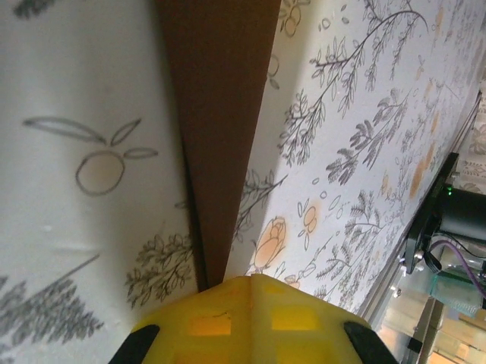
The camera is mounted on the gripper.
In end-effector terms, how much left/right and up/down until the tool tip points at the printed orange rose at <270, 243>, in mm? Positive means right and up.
(7, 8)
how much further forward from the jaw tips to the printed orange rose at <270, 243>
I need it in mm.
14
